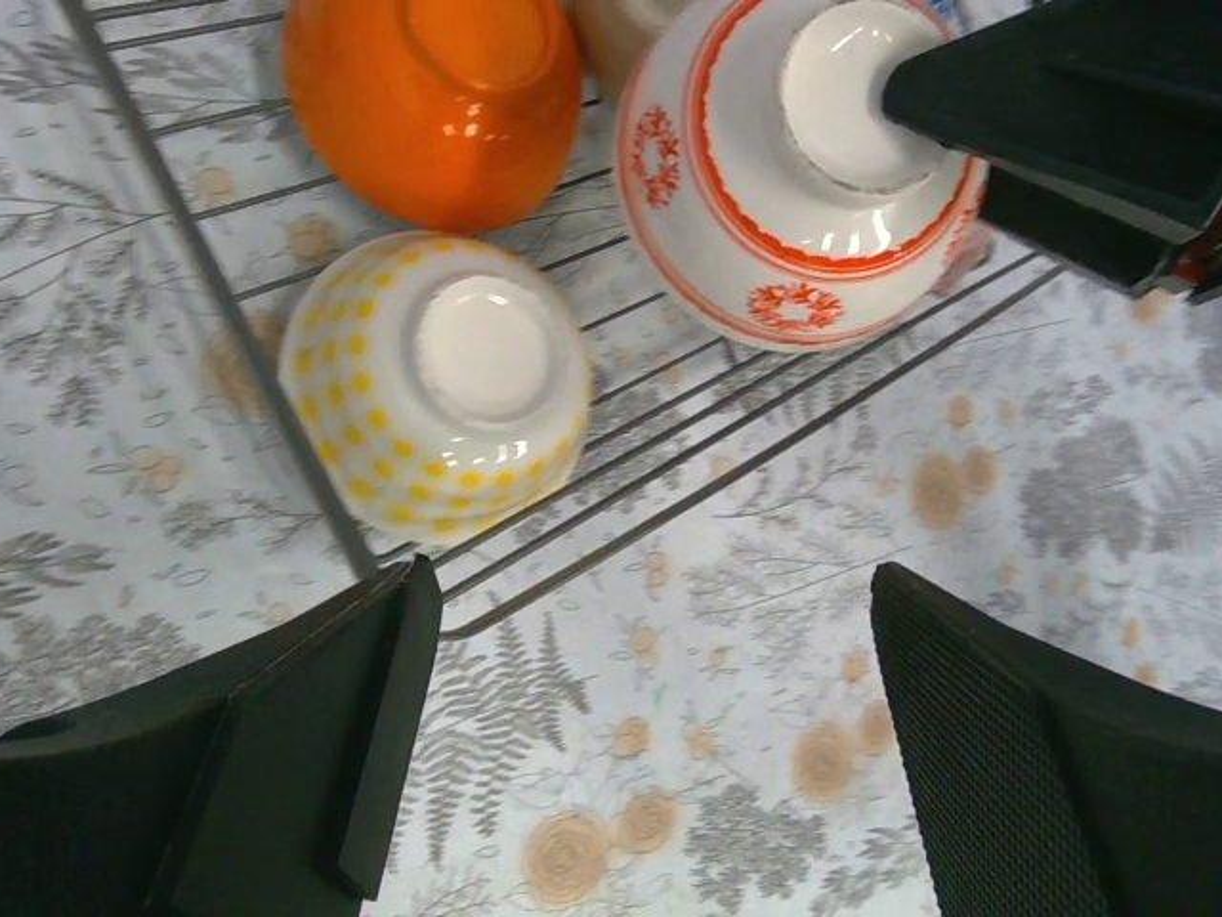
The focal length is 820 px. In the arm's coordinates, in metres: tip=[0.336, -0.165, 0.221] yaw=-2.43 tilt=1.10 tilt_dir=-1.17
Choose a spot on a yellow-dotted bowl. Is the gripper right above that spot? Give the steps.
Yellow-dotted bowl: at (434, 367)
Going straight down, the gripper lands at: (382, 577)
Gap right in the picture ≈ -0.005 m (as if seen from straight overhead; perspective puts the point's pixel right of the landing spot)
Gap up in the picture ≈ 0.066 m
Picture right, in the arm's axes = (cos(yaw), sin(yaw)) = (cos(-2.43), sin(-2.43)) = (-0.757, -0.653)
Picture up, in the arm's axes = (-sin(yaw), cos(yaw)) = (0.653, -0.757)
Move = gap right × picture right + gap up × picture up = -0.005 × (-0.757, -0.653) + 0.066 × (0.653, -0.757) = (0.047, -0.047) m
Goal = tip + move = (0.336, -0.165) + (0.047, -0.047) = (0.383, -0.212) m
Distance to move = √(0.047² + (-0.047)²) = 0.066 m
Lined up (within 0.02 m)? 0.066 ≥ 0.02, so no
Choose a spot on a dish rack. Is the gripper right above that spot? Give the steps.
Dish rack: at (653, 438)
Going straight down, the gripper lands at: (382, 577)
Gap right in the picture ≈ 0.123 m
Gap up in the picture ≈ 0.067 m
Picture right, in the arm's axes = (cos(yaw), sin(yaw)) = (cos(-2.43), sin(-2.43)) = (-0.757, -0.653)
Picture up, in the arm's axes = (-sin(yaw), cos(yaw)) = (0.653, -0.757)
Move = gap right × picture right + gap up × picture up = 0.123 × (-0.757, -0.653) + 0.067 × (0.653, -0.757) = (-0.049, -0.131) m
Goal = tip + move = (0.336, -0.165) + (-0.049, -0.131) = (0.287, -0.296) m
Distance to move = √((-0.049)² + (-0.131)²) = 0.140 m
Lined up (within 0.02 m)? 0.140 ≥ 0.02, so no
